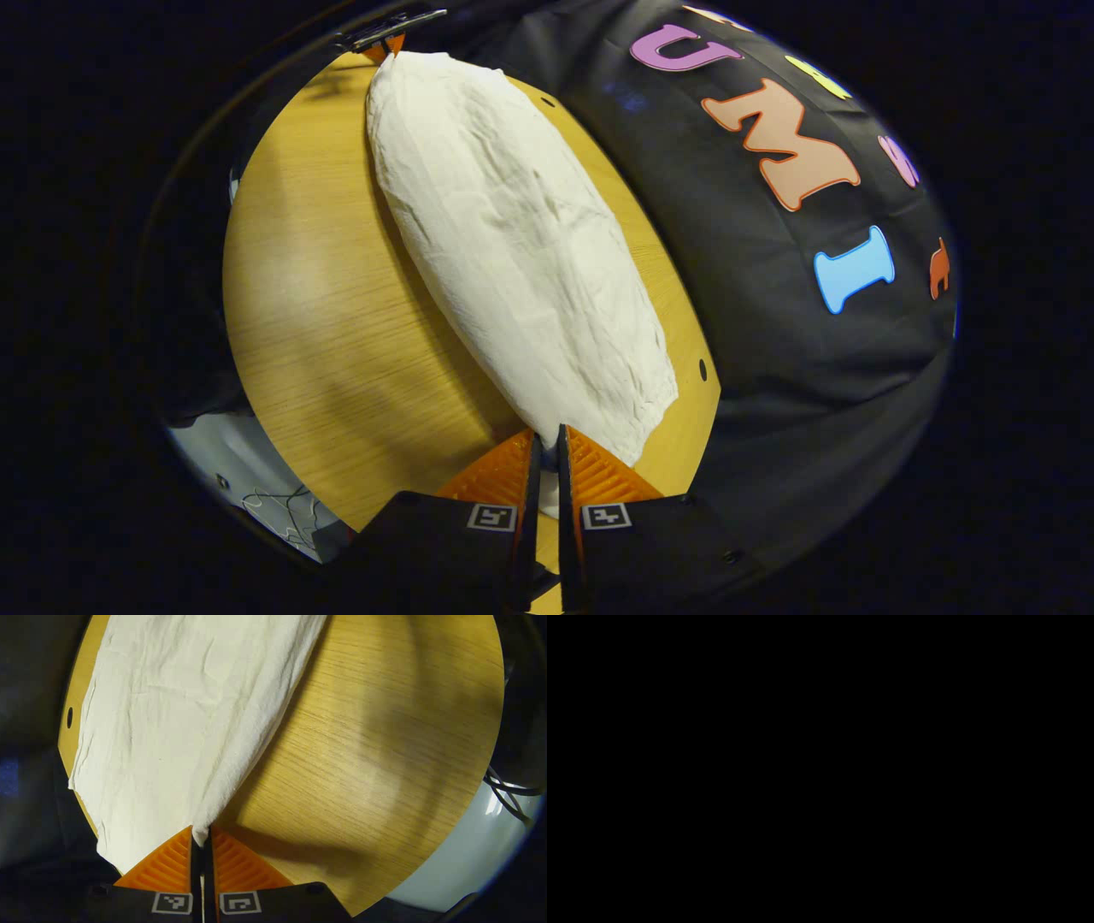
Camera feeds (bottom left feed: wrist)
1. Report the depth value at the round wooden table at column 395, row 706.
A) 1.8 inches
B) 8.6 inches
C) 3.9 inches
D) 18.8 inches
C
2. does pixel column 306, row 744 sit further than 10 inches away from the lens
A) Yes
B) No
B
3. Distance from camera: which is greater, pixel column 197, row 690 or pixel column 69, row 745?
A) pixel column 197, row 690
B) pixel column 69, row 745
B
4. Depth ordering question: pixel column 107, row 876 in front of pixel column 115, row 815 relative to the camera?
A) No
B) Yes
A
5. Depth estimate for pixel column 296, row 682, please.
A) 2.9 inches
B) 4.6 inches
B
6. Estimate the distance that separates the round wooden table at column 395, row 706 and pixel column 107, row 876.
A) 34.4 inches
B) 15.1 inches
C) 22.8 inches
A
